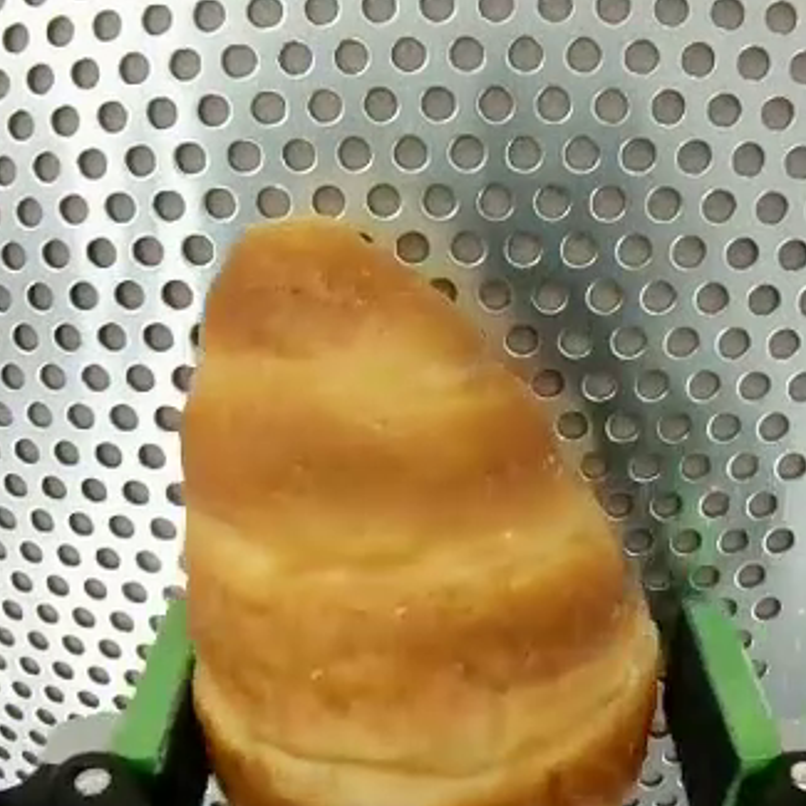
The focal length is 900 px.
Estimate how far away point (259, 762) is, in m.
0.102
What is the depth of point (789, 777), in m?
0.091
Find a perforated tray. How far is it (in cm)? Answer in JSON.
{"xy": [660, 53], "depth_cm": 11.9}
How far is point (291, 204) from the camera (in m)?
0.130
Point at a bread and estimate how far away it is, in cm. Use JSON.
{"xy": [425, 636], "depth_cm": 9.8}
